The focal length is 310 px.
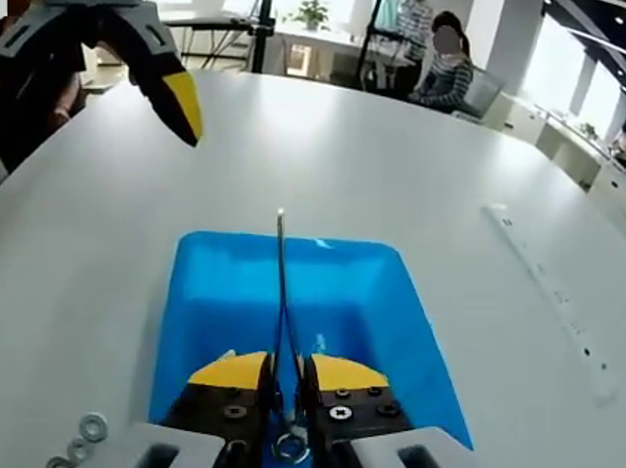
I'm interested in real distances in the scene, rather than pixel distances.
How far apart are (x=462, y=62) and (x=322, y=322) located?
208.3 centimetres

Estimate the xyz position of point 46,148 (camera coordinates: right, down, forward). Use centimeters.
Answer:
(-31.9, -9.8, 26.5)

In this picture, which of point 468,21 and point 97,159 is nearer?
point 97,159

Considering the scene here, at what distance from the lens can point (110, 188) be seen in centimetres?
24.3

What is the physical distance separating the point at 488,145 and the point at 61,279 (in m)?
0.787

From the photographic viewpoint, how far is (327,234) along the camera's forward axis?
263 millimetres

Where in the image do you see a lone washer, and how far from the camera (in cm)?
[288, 449], 12.6 cm

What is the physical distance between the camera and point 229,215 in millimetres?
253

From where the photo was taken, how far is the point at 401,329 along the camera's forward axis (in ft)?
0.520

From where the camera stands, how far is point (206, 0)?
9.438 feet

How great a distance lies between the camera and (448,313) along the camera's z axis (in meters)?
0.222

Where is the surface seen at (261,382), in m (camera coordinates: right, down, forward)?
(-0.015, 0.047, 0.090)

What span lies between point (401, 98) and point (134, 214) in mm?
2169

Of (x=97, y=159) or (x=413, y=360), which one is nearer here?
(x=413, y=360)

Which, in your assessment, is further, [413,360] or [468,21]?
[468,21]

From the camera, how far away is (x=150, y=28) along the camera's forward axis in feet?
0.523

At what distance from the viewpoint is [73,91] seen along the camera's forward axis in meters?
0.755

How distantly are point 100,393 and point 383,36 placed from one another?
2027mm
